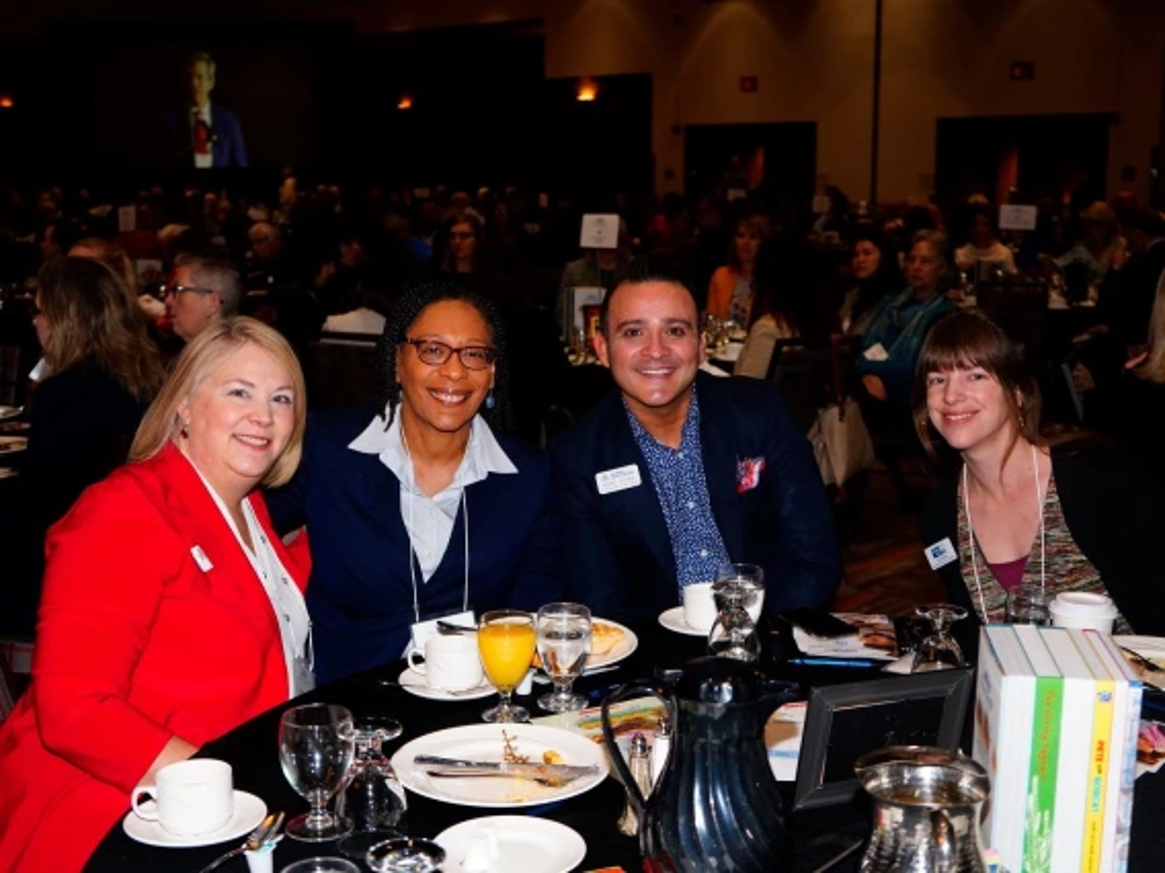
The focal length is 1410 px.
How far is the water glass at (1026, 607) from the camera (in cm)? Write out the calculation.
Endpoints: (1005, 605), (1049, 605)
Real size ≈ 6.4 cm
Apparent size = 1049 − 1005 = 44 px
Depth = focal length × real size / apparent size = 1410 × 6.4 / 44 = 205.1 cm
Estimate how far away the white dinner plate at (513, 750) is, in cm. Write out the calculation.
Endpoints: (391, 765), (608, 765)
Real size ≈ 27.7 cm
Apparent size = 608 − 391 = 217 px
Depth = focal length × real size / apparent size = 1410 × 27.7 / 217 = 180.0 cm
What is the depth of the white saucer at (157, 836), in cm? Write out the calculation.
Endpoints: (127, 836), (267, 807)
Real size ≈ 16.2 cm
Apparent size = √((267 − 127)² + (836 − 807)²) = 143 px
Depth = focal length × real size / apparent size = 1410 × 16.2 / 143 = 159.7 cm
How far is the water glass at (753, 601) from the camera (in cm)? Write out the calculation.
Endpoints: (757, 565), (757, 622)
Real size ≈ 9.0 cm
Apparent size = 622 − 565 = 57 px
Depth = focal length × real size / apparent size = 1410 × 9.0 / 57 = 222.6 cm
